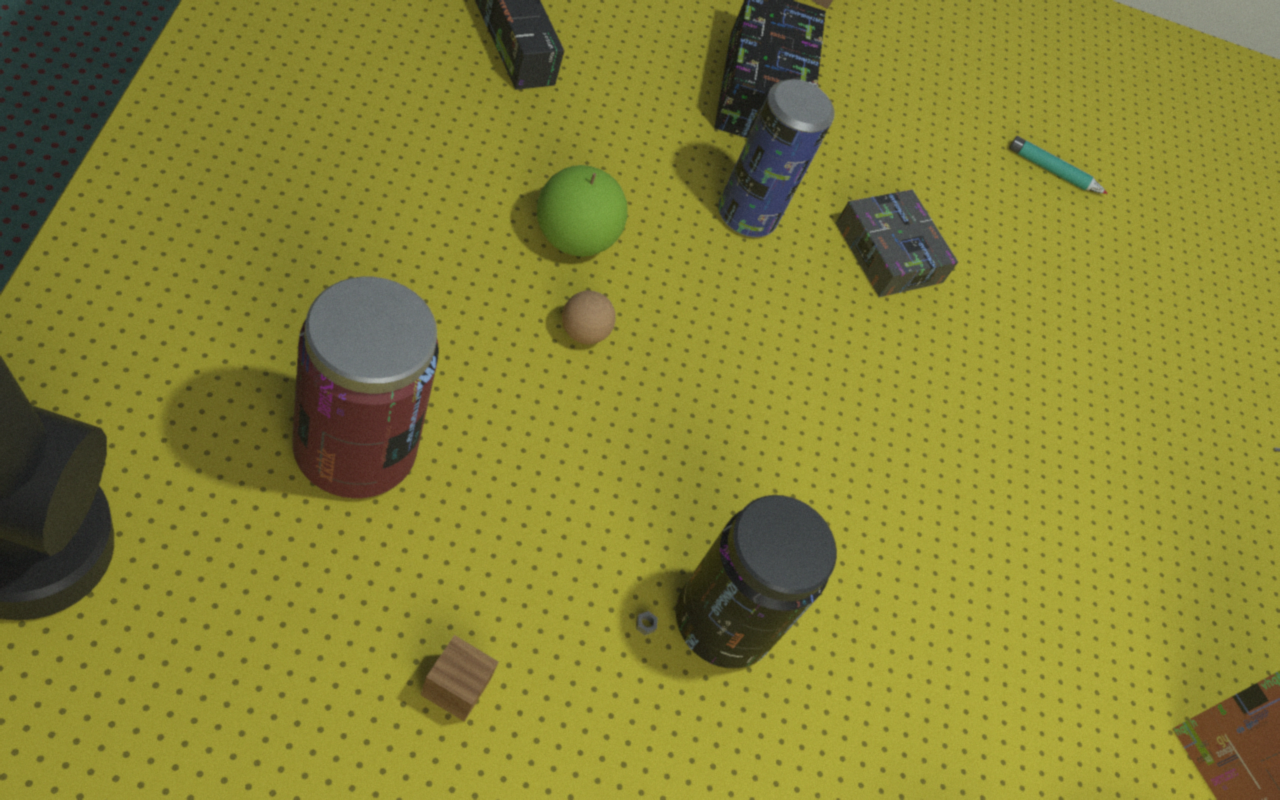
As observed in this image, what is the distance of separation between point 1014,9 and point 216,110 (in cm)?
80.6

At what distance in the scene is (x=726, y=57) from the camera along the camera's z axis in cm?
117.6

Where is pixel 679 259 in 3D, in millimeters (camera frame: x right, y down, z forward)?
(32, -113, 1036)

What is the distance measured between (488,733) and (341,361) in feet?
0.808

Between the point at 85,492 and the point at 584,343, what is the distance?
0.368 metres

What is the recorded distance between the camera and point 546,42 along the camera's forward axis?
1.069m

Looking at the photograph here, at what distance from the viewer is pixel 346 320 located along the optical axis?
2.474 ft

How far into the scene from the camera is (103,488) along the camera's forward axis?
81.5 centimetres

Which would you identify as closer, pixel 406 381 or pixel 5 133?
pixel 406 381

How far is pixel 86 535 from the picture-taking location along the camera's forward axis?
0.760m

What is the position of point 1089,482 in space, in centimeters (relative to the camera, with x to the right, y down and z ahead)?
(35.5, 6.5, 102.1)

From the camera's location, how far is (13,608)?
0.741 meters

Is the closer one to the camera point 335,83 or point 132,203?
point 132,203

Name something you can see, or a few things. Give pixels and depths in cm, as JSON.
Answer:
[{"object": "box", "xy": [896, 242], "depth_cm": 106.5}, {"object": "jar", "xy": [756, 581], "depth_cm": 75.9}]

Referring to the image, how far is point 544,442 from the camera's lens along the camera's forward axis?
91.4 centimetres

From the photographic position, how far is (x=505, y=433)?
0.910 m

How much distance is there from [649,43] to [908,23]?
0.929 feet

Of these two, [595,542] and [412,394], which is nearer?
[412,394]
